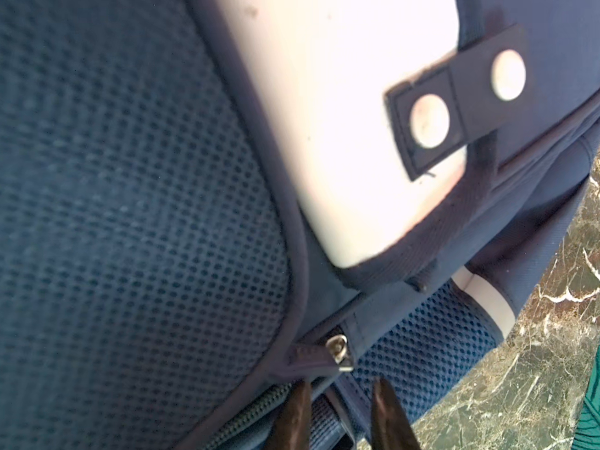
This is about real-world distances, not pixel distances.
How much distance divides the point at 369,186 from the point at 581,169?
14.6 centimetres

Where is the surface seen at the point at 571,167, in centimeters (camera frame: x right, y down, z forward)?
(13.8, -2.7, 14.0)

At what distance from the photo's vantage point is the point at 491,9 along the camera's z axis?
0.081 m

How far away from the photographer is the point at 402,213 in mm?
84

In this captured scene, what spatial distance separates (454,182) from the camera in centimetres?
8.9

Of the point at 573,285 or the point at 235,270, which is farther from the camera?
the point at 573,285

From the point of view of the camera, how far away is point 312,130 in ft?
0.221

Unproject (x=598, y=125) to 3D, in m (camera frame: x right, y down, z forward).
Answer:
(0.154, -0.048, 0.140)

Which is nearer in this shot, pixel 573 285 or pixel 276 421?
pixel 276 421

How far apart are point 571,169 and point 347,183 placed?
14.3 centimetres

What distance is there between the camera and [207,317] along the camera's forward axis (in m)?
0.070

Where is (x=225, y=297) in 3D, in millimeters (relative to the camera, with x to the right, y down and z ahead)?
(-16, 15, 71)

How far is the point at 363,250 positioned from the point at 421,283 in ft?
0.130

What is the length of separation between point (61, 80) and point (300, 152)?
40 millimetres

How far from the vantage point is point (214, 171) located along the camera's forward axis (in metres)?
0.063

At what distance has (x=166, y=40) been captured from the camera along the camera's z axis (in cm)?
5.4

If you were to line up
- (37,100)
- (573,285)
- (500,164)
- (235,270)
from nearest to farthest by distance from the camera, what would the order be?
(37,100), (235,270), (500,164), (573,285)

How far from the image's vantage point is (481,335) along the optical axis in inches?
5.18

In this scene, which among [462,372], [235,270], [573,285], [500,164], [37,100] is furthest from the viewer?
[573,285]

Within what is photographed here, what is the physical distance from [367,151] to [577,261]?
346 millimetres

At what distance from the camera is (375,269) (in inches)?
3.38

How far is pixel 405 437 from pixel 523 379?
0.283 meters

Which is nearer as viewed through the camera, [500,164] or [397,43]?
[397,43]
